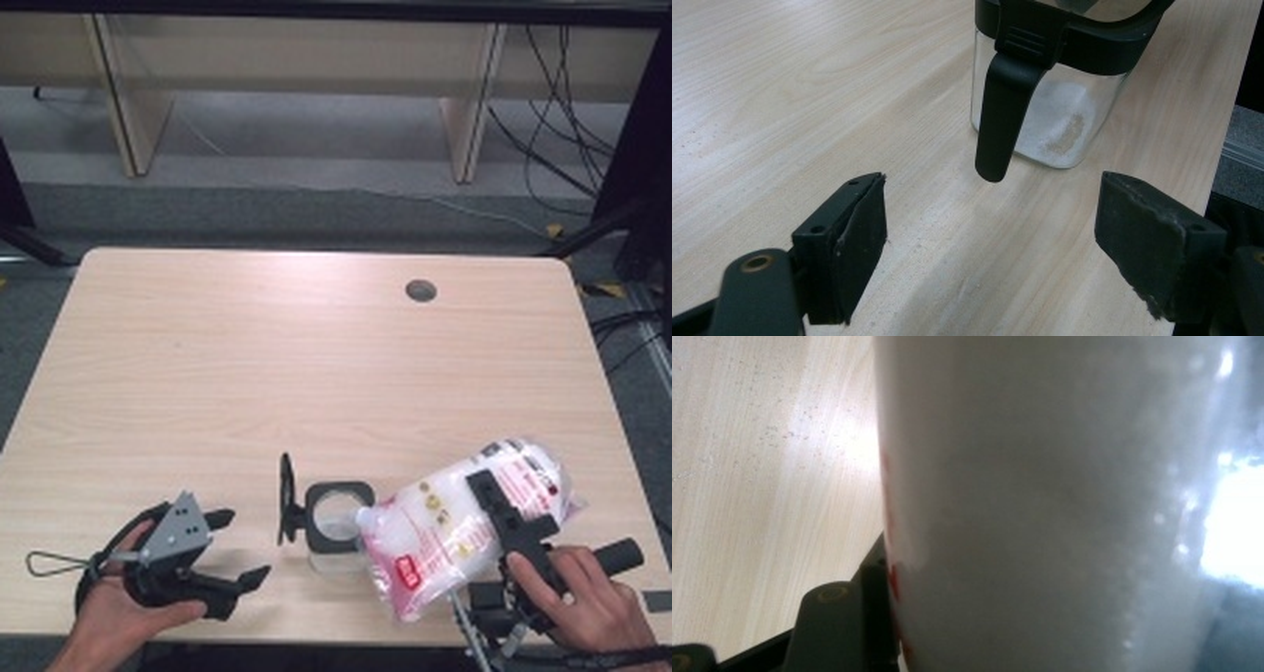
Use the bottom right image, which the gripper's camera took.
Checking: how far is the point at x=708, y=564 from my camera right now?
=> It's about 7 inches away.
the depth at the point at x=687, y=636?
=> It's 7 inches away.
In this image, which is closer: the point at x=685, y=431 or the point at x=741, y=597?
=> The point at x=685, y=431, it seems.
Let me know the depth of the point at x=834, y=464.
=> 11 inches, roughly.
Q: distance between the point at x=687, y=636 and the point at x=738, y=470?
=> ~3 inches
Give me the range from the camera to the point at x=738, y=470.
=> Somewhere near 7 inches.
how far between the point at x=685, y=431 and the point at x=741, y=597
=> ~4 inches
